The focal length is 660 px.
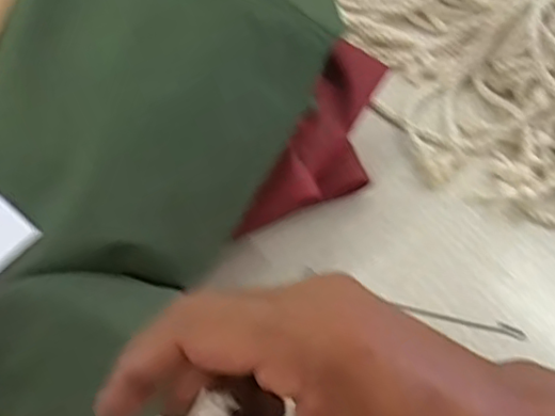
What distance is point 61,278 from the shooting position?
0.31m

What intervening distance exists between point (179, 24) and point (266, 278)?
0.511 ft

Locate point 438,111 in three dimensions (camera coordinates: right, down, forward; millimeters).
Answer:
(121, -72, 483)

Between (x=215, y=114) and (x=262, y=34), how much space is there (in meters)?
0.05

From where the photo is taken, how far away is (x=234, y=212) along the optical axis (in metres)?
0.35

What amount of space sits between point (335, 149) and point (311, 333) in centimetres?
22.8

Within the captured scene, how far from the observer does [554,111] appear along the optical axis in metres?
0.45

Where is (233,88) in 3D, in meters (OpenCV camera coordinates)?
(-0.022, -0.062, 0.345)

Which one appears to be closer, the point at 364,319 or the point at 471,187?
the point at 364,319

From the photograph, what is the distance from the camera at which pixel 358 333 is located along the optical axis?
206 millimetres

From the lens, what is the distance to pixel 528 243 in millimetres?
415

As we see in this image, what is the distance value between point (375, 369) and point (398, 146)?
0.928 ft

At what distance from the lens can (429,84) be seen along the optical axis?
0.50 meters

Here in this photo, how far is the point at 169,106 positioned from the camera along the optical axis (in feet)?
1.09

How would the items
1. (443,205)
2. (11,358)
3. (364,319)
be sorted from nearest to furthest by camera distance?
(364,319) < (11,358) < (443,205)

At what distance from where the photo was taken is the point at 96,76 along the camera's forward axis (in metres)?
0.33

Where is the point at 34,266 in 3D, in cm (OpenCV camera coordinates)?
(-10.3, 2.3, 31.0)

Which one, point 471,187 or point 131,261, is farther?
point 471,187

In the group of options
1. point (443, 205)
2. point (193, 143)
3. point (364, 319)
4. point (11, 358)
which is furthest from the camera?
point (443, 205)

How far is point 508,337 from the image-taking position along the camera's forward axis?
37.6cm

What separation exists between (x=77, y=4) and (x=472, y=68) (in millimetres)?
296

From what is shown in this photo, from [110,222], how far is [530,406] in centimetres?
19.6

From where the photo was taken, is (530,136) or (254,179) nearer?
(254,179)
